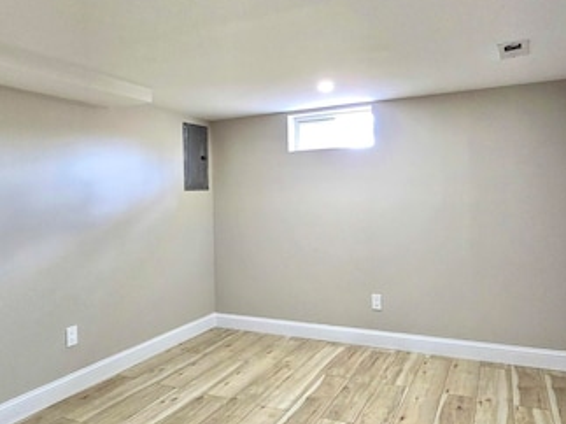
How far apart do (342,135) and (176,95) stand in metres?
1.50

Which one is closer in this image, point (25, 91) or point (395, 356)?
point (25, 91)

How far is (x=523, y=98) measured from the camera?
10.1 feet

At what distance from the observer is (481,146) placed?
324 centimetres

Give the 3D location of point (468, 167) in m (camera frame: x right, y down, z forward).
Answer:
(1.46, -0.36, 3.29)

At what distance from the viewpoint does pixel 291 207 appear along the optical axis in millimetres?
4025

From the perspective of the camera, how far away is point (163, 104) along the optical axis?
3.54m

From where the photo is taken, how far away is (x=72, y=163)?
9.85 feet

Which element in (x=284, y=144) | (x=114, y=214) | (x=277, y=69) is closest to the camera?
(x=277, y=69)

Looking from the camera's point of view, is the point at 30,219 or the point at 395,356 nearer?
the point at 30,219

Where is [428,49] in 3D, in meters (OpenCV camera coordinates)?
(0.82, -0.92, 2.32)

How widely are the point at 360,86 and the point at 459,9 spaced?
4.31 feet

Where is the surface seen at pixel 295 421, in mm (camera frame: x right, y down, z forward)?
(78, 1220, 2568)

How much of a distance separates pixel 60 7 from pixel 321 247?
9.08ft

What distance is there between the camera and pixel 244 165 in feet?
13.9

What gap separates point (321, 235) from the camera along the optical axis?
12.8ft

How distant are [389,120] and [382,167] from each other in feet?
1.33

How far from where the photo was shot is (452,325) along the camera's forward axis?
135 inches

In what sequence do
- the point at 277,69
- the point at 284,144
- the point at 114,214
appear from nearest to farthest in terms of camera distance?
the point at 277,69, the point at 114,214, the point at 284,144

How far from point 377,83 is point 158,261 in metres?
2.33

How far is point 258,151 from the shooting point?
13.6 ft

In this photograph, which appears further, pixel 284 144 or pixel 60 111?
pixel 284 144

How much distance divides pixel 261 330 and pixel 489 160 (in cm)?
256
